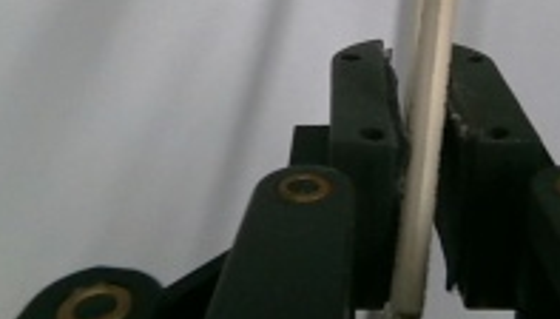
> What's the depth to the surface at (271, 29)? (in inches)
approx. 6.5 inches
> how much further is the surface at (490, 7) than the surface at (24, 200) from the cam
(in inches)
approx. 1.7 inches
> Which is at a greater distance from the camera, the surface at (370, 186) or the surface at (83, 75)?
the surface at (83, 75)
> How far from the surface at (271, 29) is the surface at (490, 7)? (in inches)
approx. 2.8 inches
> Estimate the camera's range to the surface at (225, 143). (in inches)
approx. 6.0 inches
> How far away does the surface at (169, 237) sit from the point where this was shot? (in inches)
approx. 5.7 inches
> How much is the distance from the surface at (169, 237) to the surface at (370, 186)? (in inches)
approx. 2.9 inches
